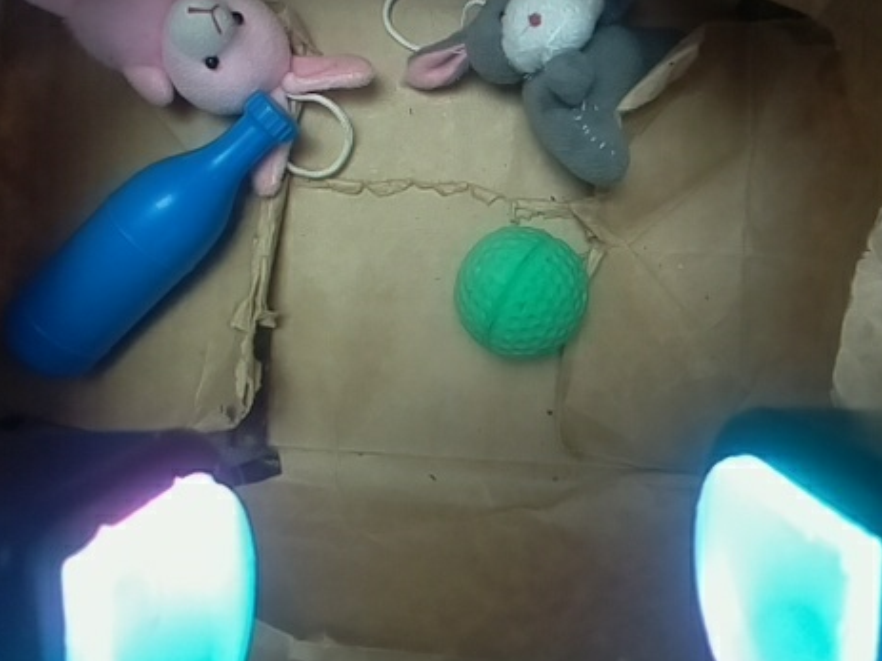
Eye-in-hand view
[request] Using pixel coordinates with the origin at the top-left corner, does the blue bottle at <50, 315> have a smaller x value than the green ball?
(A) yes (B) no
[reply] (A) yes
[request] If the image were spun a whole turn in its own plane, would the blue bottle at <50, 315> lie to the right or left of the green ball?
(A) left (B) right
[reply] (A) left
